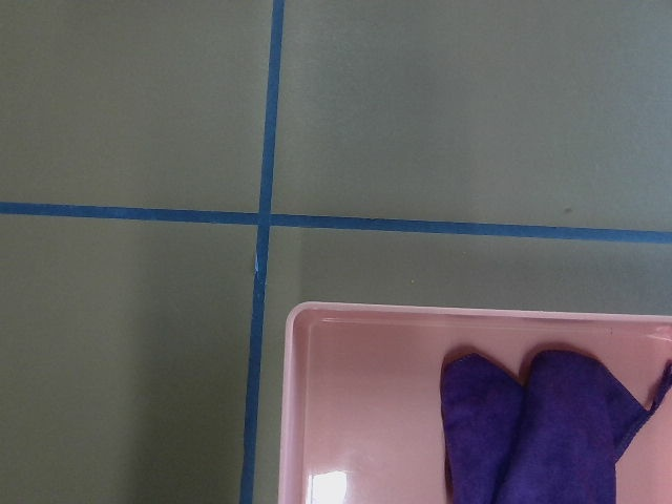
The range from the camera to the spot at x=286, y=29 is 437mm.
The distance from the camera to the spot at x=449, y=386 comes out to 380mm.
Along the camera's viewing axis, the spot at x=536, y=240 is 415mm out.
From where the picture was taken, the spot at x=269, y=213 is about 414mm away.
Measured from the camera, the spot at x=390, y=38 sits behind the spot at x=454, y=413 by 67mm.
